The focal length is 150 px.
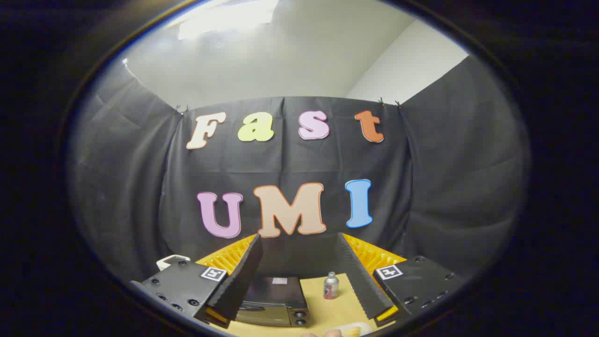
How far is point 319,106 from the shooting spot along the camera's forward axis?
101.1 centimetres

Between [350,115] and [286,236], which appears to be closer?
[286,236]

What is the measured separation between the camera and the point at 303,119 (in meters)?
0.96

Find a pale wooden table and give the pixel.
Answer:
(323, 311)

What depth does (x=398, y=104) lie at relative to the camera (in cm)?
99.9

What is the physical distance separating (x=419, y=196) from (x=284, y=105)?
117.9 centimetres

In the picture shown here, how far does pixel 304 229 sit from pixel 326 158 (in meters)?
0.47

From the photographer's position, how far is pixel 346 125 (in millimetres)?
970

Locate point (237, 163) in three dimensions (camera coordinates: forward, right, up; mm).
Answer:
(843, -389, 78)

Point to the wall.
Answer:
(444, 187)

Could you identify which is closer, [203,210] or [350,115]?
[203,210]

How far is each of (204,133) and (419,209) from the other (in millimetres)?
1601

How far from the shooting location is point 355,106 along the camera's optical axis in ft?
3.42

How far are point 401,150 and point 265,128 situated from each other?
3.184 feet

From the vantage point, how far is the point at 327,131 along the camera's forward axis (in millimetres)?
947

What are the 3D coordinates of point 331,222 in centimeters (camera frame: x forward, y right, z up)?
(78.3, 15.1, -29.4)

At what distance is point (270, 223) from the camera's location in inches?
29.56

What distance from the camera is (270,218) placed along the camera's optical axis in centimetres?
75.8
